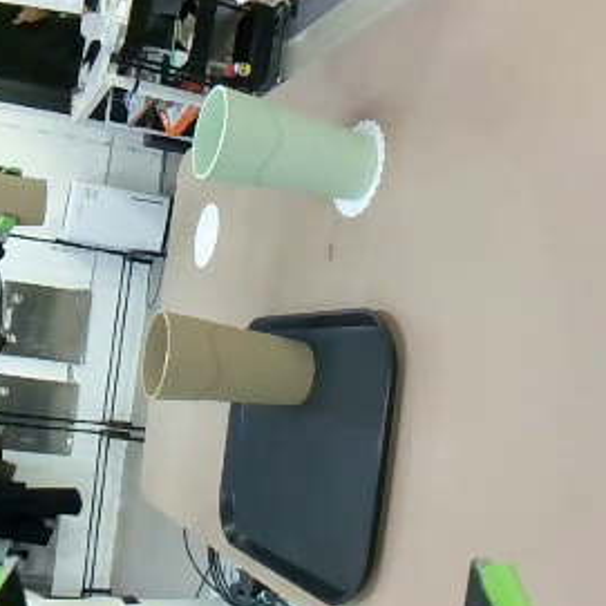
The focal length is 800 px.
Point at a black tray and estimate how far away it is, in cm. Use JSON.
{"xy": [305, 468], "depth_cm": 78.9}
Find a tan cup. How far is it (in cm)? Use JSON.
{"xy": [195, 361], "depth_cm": 74.2}
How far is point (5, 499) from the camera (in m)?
4.27
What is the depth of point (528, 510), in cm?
49.0
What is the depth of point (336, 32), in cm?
283.8
